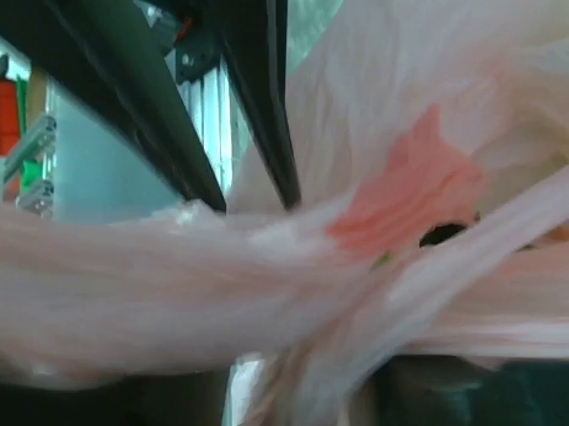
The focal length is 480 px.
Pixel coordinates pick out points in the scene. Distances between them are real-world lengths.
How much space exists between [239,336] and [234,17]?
5.9cm

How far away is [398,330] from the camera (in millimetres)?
91

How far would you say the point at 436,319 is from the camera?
0.09 metres

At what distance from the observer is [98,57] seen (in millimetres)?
93

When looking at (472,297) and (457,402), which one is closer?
(457,402)

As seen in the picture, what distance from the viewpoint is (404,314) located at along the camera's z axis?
3.58 inches

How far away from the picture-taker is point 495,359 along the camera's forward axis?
0.292 feet

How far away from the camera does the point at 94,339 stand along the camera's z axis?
0.07 meters

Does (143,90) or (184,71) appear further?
(184,71)

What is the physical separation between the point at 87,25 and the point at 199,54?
0.43m

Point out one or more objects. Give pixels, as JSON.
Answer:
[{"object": "knot", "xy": [361, 258]}]

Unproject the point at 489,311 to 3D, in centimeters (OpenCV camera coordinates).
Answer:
(4.1, 2.0, 9.4)

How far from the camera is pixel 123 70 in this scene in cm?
10.3

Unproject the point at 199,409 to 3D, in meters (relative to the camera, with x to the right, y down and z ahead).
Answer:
(-0.018, 0.041, 0.101)

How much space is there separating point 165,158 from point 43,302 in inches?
1.91

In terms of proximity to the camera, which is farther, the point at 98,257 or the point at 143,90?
the point at 143,90

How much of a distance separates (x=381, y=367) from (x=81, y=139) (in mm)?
778

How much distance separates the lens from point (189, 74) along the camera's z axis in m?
0.51
